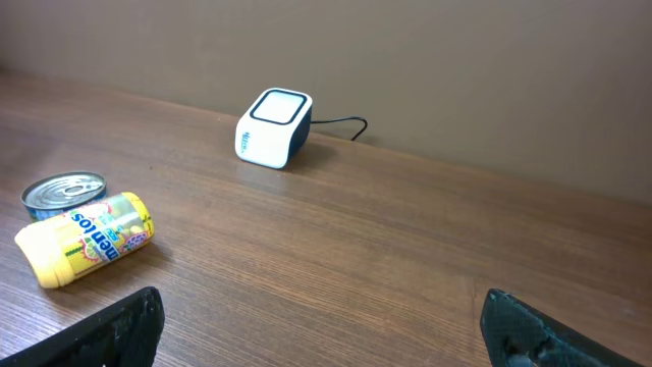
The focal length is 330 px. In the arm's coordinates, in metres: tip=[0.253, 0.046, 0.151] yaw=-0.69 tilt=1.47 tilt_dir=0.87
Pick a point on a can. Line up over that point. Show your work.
Can: pixel (59, 193)
Going straight down, the gripper lands: below the picture
Error right in the picture ≈ -0.269 m
Error up in the picture ≈ 0.228 m
Picture right, in the arm's axes = (cos(yaw), sin(yaw)) = (cos(-0.69), sin(-0.69)) = (0.771, -0.637)
Picture up, in the arm's axes = (-sin(yaw), cos(yaw)) = (0.637, 0.771)
Move = error right × picture right + error up × picture up = -0.269 × (0.771, -0.637) + 0.228 × (0.637, 0.771) = (-0.062, 0.347) m
New position = tip + move = (0.253, 0.046) + (-0.062, 0.347) = (0.191, 0.393) m
Distance to move = √((-0.062)² + 0.347²) = 0.352 m
Lined up already (within 0.02 m)? 0.352 ≥ 0.02, so no
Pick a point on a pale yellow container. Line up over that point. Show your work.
Pale yellow container: pixel (68, 244)
Going straight down, the gripper lands: below the picture
Error right in the picture ≈ -0.198 m
Error up in the picture ≈ 0.140 m
Picture right, in the arm's axes = (cos(yaw), sin(yaw)) = (cos(-0.69), sin(-0.69)) = (0.771, -0.637)
Picture up, in the arm's axes = (-sin(yaw), cos(yaw)) = (0.637, 0.771)
Move = error right × picture right + error up × picture up = -0.198 × (0.771, -0.637) + 0.140 × (0.637, 0.771) = (-0.063, 0.234) m
New position = tip + move = (0.253, 0.046) + (-0.063, 0.234) = (0.190, 0.280) m
Distance to move = √((-0.063)² + 0.234²) = 0.242 m
Lined up already (within 0.02 m)? 0.242 ≥ 0.02, so no
